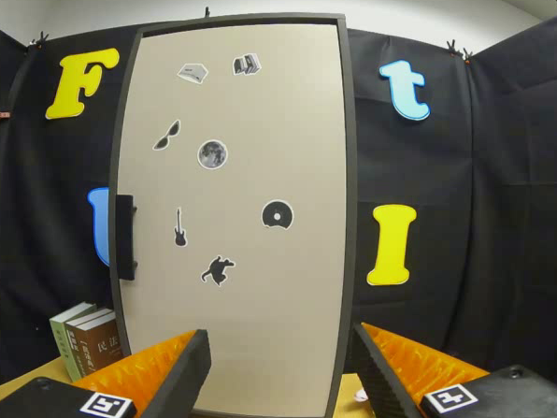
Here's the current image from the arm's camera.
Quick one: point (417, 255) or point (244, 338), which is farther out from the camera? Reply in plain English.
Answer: Of the pair point (244, 338) and point (417, 255), the one farther out is point (417, 255).
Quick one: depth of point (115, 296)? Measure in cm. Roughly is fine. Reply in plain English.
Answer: Point (115, 296) sits 41 cm from the camera.
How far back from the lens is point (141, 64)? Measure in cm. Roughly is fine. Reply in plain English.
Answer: The distance between the lens and point (141, 64) is 42 cm.
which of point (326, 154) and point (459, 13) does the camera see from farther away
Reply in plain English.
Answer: Of point (326, 154) and point (459, 13), the one farther from the camera is point (459, 13).
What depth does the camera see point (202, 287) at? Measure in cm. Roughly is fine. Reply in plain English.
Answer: The range from the camera to point (202, 287) is 41 cm.
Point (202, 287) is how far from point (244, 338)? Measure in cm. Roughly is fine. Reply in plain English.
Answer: The segment joining point (244, 338) and point (202, 287) has a length of 11 cm.
